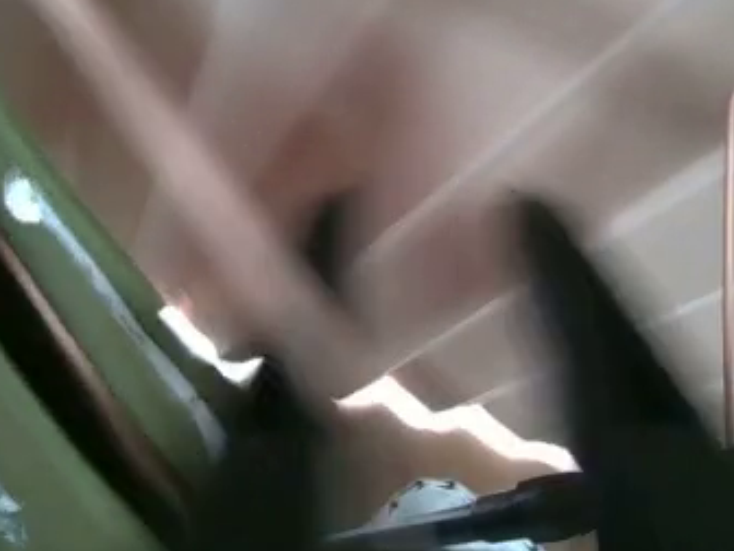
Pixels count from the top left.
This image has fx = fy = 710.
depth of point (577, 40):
472 millimeters.
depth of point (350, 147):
601 millimeters.
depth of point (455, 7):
452 millimeters.
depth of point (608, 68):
494 millimeters.
